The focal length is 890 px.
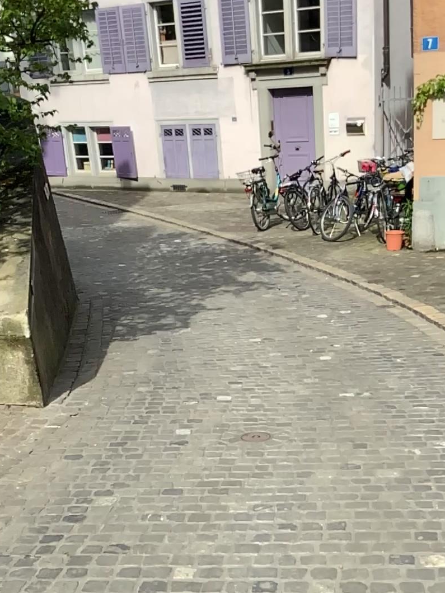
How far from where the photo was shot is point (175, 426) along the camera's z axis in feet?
16.1

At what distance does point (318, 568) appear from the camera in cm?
314

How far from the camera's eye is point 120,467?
4.31m

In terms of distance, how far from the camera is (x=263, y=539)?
342 centimetres

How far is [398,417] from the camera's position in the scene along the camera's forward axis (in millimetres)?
4826

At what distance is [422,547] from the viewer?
128 inches

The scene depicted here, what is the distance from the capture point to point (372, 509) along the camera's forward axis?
3627 millimetres
